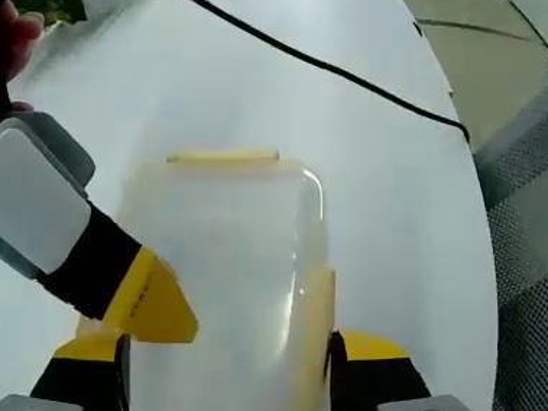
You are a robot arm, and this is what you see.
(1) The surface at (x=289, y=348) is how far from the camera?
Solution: About 178 mm.
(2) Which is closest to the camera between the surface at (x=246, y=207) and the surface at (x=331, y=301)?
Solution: The surface at (x=331, y=301).
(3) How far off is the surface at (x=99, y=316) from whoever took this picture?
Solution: About 78 mm.
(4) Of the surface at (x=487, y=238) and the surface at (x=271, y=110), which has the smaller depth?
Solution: The surface at (x=487, y=238).
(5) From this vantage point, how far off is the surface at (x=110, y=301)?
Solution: About 80 mm.
